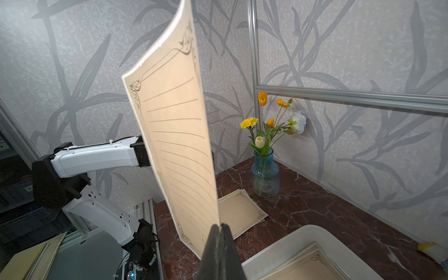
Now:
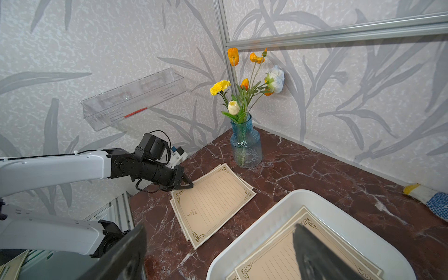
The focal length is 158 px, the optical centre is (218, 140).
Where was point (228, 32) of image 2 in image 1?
[259, 77]
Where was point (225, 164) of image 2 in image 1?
[243, 190]
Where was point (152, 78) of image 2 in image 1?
hidden
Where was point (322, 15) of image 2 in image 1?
[342, 79]
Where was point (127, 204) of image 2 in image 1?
[152, 209]
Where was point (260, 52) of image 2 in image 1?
[287, 99]
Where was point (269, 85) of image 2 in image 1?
[291, 126]
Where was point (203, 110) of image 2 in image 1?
[228, 138]
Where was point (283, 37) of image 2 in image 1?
[308, 90]
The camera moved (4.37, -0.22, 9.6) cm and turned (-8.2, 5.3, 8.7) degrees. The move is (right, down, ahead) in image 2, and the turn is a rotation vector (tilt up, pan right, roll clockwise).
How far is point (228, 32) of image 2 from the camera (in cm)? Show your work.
In image 1: (259, 77)
Lens distortion: small, but non-square pixels can throw off triangulation
Depth by eye ~ 74.7 cm
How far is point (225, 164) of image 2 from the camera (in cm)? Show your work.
In image 1: (243, 190)
Lens distortion: small
Without the rotation = (243, 190) rotated by (8.2, -5.3, -8.7) degrees = (233, 163)
Parallax in x = 233 - 225 = 8 px, too small to triangulate
Depth by eye ~ 70.7 cm
